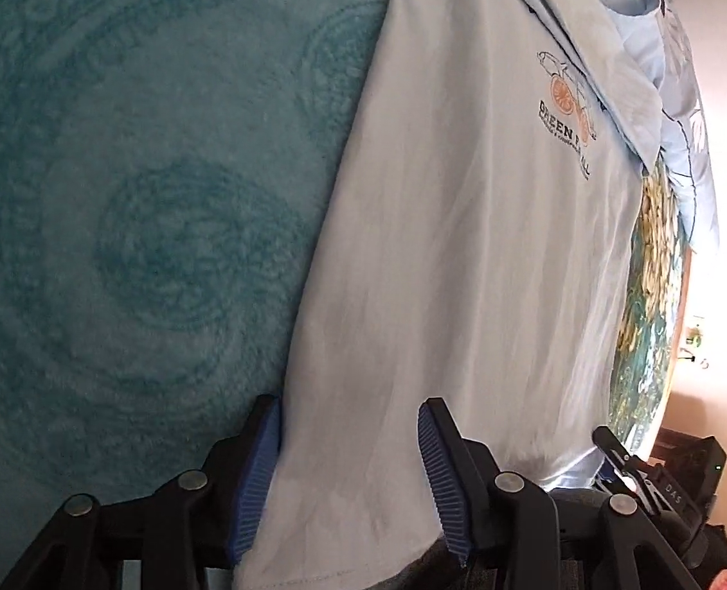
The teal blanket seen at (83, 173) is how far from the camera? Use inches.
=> Approx. 2.9 in.
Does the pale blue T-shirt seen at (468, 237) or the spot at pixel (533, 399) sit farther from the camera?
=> The spot at pixel (533, 399).
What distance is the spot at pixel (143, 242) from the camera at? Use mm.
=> Approx. 87 mm.
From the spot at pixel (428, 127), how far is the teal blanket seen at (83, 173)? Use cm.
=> Approx. 11.7 cm.
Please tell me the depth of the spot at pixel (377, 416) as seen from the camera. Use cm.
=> Approx. 13.8 cm.
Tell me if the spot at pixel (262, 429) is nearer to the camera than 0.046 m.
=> No.
